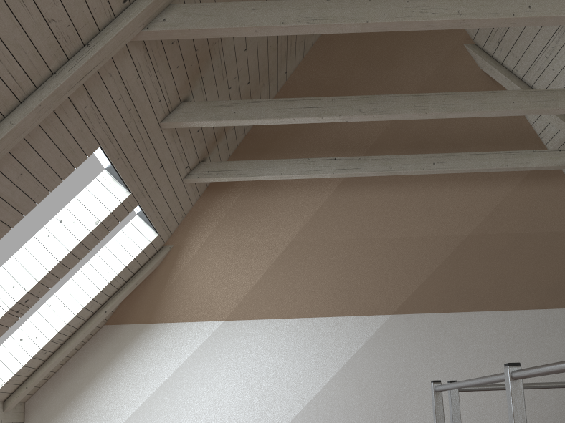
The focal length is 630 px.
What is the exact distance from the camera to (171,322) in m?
3.73

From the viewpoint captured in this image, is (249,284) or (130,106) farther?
(249,284)

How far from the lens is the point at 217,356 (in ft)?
12.0

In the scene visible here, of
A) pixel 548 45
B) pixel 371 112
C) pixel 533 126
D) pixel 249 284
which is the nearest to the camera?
pixel 371 112

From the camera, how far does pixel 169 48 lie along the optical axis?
2263mm

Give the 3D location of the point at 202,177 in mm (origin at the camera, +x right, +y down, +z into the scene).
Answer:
(-391, -161, 3138)

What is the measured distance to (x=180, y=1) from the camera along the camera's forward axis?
6.99 feet

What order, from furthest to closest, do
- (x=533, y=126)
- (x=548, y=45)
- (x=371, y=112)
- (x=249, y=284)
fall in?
(x=249, y=284), (x=533, y=126), (x=548, y=45), (x=371, y=112)

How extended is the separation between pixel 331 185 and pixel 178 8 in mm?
1654

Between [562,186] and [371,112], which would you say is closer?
[371,112]

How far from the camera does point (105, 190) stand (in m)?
2.80

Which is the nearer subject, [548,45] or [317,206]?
[548,45]

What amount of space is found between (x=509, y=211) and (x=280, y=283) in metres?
1.34

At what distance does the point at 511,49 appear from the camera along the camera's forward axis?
313 centimetres

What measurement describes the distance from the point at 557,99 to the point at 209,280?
202 centimetres

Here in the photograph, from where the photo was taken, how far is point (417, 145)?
11.3 feet

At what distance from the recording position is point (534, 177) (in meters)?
3.51

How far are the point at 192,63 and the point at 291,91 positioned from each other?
96cm

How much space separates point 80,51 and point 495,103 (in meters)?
1.59

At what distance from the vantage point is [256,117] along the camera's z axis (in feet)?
8.45

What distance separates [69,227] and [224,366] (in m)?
1.36

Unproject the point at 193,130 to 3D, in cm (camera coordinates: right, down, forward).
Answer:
(-39, -35, 285)

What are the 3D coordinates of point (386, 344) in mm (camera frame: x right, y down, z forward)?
(619, 791, 3694)
